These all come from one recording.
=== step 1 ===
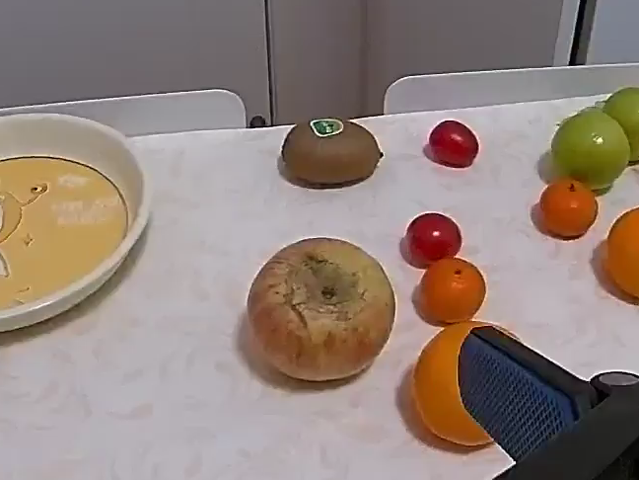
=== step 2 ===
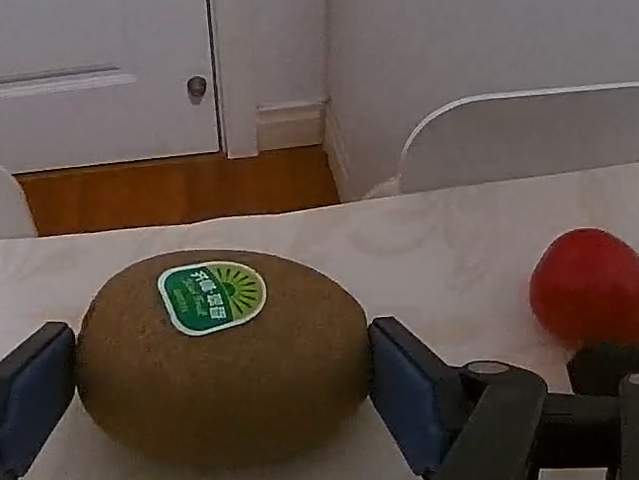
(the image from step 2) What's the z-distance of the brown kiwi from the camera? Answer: I'd say 12.7 centimeters.
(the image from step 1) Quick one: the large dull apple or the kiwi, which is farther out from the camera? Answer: Looks like the kiwi.
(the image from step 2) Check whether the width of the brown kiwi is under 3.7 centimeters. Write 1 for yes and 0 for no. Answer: 0
